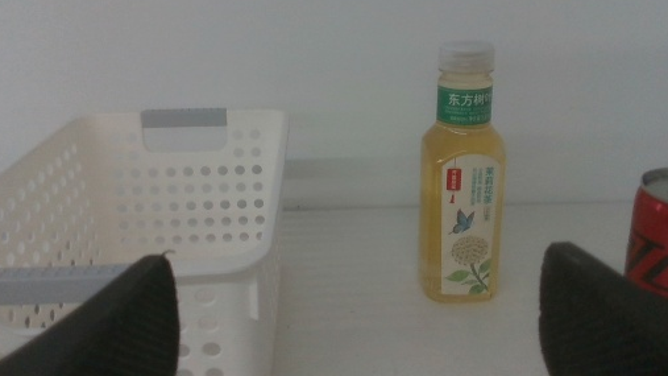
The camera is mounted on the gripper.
<question>By how much should the gripper move forward to bring its tips level with the dustbin at pixel 181,205 (mm)? No need to be exact.</question>
<answer>Approximately 370 millimetres.</answer>
<question>How far to the side of the end effector does the dustbin at pixel 181,205 lie (mm)? No need to be exact.</question>
<answer>Left 144 millimetres.</answer>
